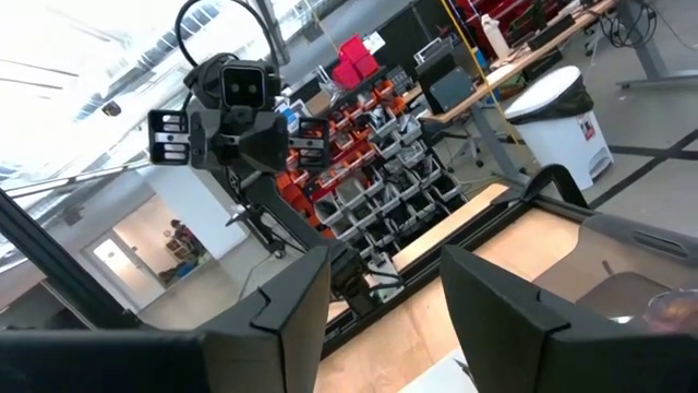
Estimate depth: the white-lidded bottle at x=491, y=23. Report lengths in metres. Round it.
2.54 m
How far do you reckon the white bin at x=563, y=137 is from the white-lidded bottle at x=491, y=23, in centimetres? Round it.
111 cm
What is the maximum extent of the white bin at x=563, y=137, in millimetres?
655 mm
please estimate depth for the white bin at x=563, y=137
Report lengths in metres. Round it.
1.96 m
